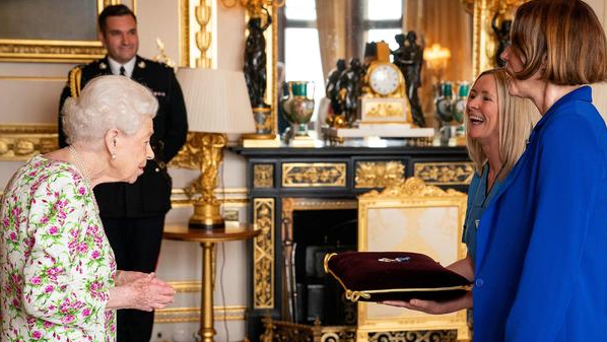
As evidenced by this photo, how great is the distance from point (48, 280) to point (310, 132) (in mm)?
3271

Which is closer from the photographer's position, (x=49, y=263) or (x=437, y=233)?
(x=49, y=263)

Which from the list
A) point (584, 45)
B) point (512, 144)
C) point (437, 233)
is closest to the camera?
point (584, 45)

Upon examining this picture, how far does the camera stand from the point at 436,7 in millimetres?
5223

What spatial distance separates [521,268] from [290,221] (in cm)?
317

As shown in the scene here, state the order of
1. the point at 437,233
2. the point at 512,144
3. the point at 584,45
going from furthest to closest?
1. the point at 437,233
2. the point at 512,144
3. the point at 584,45

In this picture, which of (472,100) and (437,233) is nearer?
(472,100)

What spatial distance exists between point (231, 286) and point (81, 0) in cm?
185

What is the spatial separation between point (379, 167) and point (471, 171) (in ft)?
1.80

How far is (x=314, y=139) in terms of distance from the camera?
509 cm

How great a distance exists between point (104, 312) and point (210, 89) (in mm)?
2330

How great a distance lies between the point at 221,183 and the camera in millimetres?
5066

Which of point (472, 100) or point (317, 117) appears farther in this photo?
point (317, 117)

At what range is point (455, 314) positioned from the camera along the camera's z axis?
4587 mm

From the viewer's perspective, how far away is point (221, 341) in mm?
5111

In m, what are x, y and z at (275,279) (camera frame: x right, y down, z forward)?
(-0.16, 0.63, 4.97)

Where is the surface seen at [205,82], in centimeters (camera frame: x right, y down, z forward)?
(-49, -44, 433)

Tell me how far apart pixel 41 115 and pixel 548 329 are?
3655 mm

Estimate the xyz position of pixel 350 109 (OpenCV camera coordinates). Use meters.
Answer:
(0.28, -0.37, 5.13)

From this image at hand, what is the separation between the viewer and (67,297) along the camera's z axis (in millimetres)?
1983

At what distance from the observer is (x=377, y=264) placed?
2.36m

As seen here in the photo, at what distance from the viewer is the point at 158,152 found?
4.17 metres

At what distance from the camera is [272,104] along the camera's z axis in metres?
5.08
